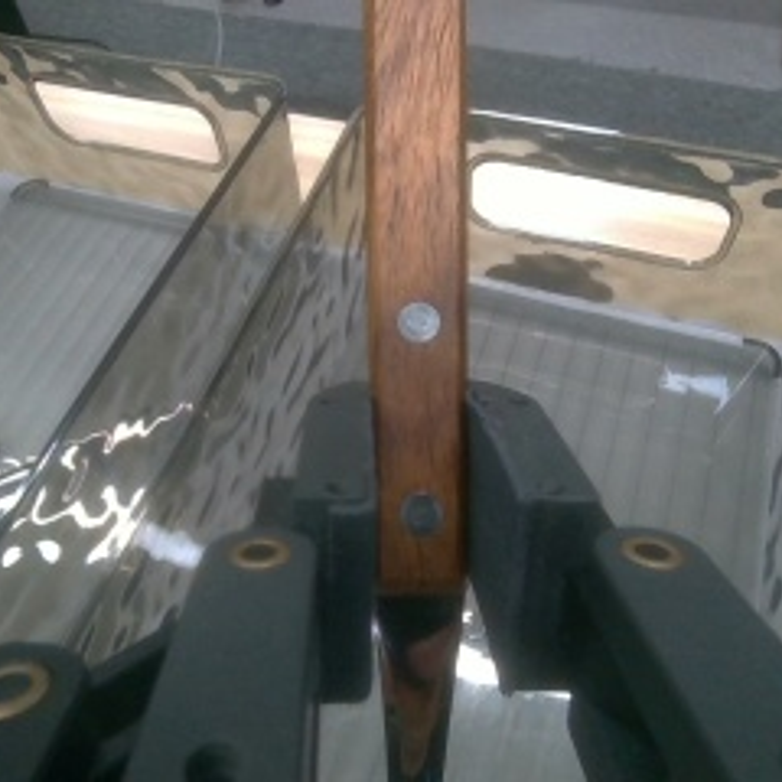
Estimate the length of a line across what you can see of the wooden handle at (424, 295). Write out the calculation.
True size ≈ 1.2 cm
Edges: (368, 297), (463, 295)
Size in the image = √((463 − 368)² + (297 − 295)²) = 95 px
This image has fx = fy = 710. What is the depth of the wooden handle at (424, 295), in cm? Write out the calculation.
Depth = focal length × true size / size in the image = 710 × 1.2 / 95 = 9.0 cm
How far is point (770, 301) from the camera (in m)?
0.23
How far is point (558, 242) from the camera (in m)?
0.25
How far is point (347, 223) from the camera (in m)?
0.23
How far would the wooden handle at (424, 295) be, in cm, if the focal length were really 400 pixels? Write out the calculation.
Depth = focal length × true size / size in the image = 400 × 1.2 / 95 = 5.1 cm
